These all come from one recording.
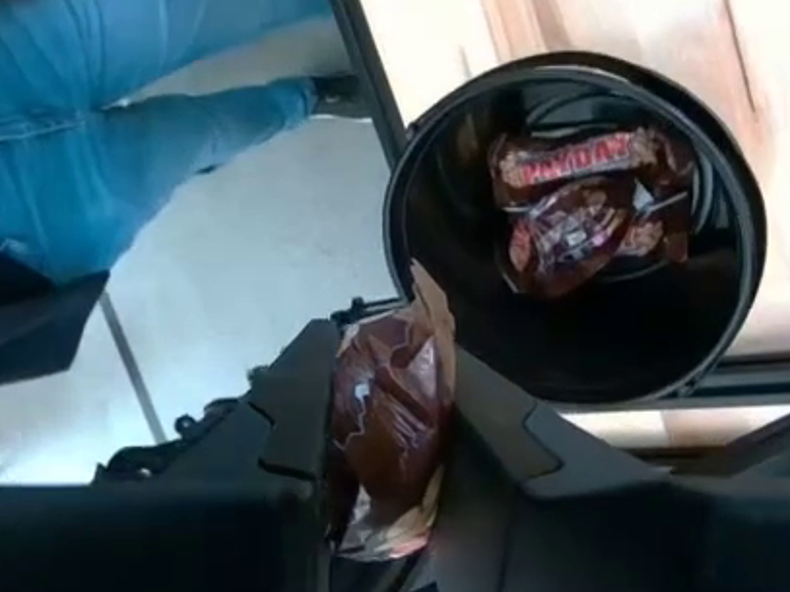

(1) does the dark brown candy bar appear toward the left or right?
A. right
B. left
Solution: A.
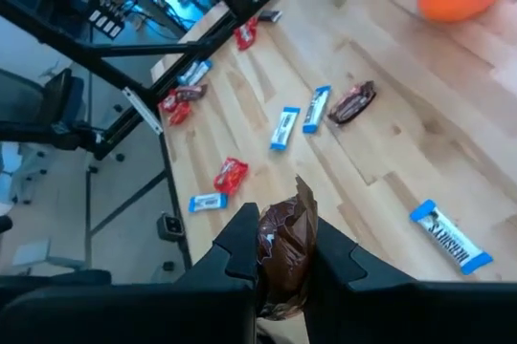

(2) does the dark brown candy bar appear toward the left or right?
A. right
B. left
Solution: A.
